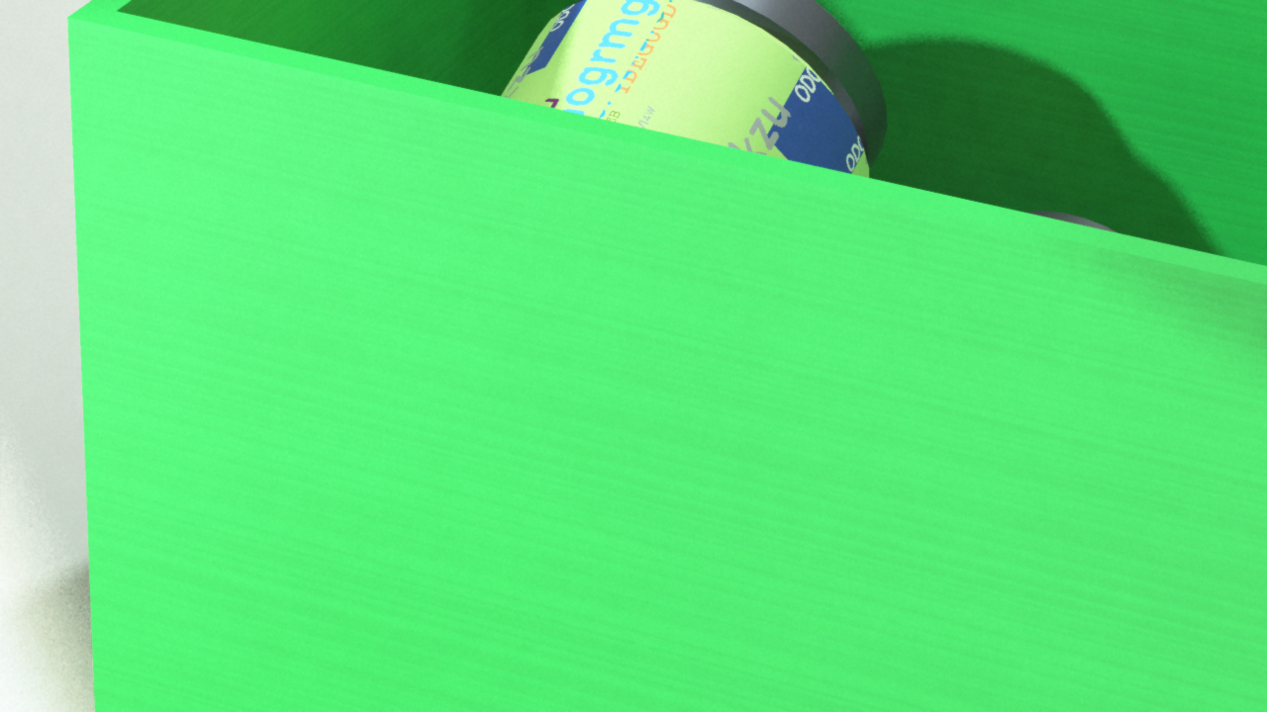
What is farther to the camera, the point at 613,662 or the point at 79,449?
the point at 79,449

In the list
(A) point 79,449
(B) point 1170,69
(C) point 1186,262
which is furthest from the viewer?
(A) point 79,449

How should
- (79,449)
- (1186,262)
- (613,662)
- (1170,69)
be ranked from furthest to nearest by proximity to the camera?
1. (79,449)
2. (1170,69)
3. (613,662)
4. (1186,262)

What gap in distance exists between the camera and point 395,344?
793mm

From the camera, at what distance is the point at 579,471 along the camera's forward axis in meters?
0.788

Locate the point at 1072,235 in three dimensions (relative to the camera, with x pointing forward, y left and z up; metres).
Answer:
(0.724, -0.076, 0.021)

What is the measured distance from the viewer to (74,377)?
44.07 inches

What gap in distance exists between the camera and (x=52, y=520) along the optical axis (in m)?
1.054

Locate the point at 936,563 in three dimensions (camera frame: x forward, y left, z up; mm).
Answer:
(763, -55, -38)

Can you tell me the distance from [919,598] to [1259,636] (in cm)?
6.5

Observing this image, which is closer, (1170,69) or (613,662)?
(613,662)

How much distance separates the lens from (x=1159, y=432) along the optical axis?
73.1 cm

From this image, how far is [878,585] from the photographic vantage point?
0.771m

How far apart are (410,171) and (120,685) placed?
0.149 metres

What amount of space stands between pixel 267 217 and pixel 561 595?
92 millimetres

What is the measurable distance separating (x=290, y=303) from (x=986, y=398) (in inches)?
5.57

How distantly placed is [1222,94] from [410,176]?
0.222 m

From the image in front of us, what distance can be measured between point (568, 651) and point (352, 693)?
0.053 meters

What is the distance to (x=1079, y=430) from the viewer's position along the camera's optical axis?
2.421 ft

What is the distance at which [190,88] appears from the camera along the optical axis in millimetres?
787

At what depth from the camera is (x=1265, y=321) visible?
71.3 centimetres

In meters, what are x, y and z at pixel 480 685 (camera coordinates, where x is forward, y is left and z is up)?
(0.821, 0.030, -0.065)
